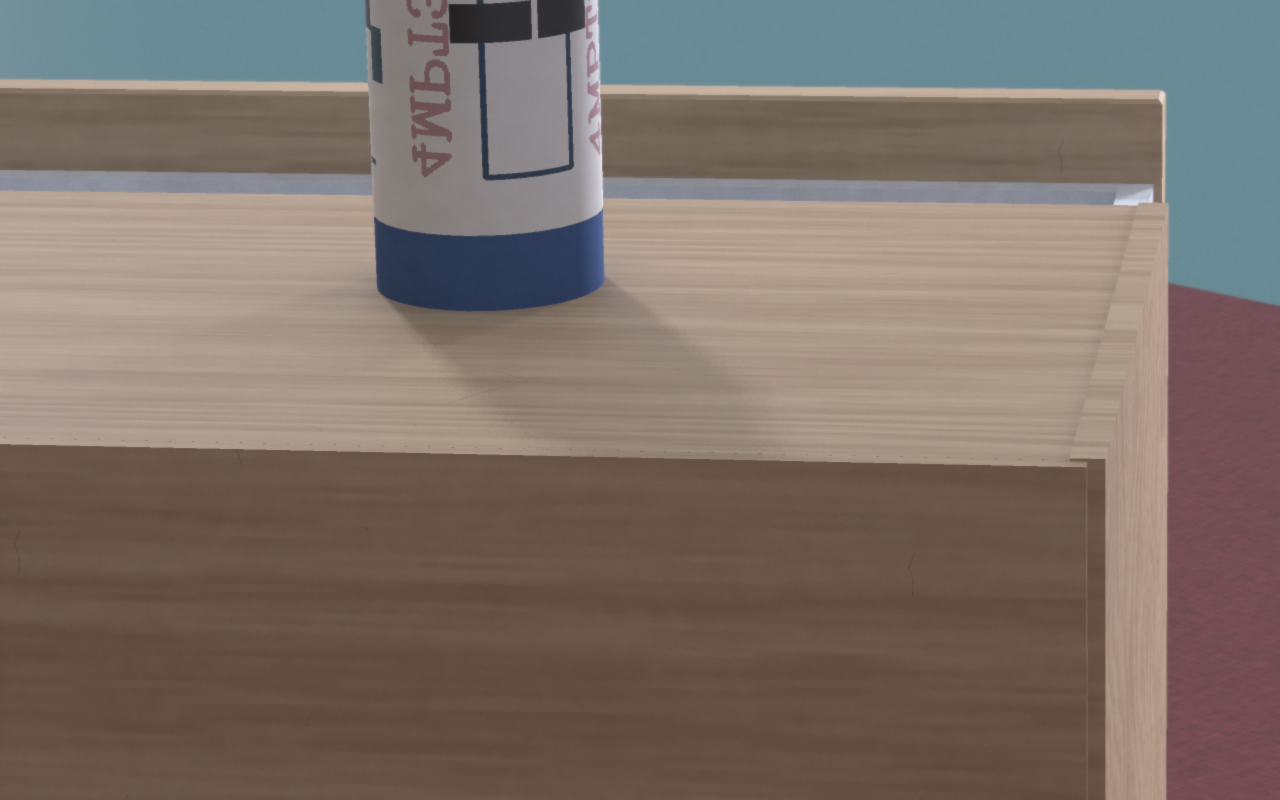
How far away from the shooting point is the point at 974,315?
3.097 ft

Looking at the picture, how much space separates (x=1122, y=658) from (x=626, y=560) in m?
0.101

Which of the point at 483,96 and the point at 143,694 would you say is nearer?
the point at 143,694

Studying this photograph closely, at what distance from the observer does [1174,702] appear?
4958 mm

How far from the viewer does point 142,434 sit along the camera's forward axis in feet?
2.882

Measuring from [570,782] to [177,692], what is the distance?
0.072 meters

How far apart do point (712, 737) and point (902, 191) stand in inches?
12.76

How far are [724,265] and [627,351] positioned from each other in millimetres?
67

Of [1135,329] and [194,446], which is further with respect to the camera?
[1135,329]

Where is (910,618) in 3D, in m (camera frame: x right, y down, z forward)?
(0.047, 0.038, 0.857)

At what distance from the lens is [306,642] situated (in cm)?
87.6

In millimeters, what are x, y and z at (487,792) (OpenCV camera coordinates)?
(-27, 69, 878)

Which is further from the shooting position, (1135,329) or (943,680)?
(1135,329)

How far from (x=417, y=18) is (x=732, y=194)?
243mm

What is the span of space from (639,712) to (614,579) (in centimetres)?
2.5

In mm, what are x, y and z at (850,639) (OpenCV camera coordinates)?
(36, 42, 860)

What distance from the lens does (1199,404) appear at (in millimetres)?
6005

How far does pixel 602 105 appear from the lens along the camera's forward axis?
118.4 cm

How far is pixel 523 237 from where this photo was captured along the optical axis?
3.127 feet

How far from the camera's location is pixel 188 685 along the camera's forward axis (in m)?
0.882

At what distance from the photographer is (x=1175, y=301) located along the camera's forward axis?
255.20 inches
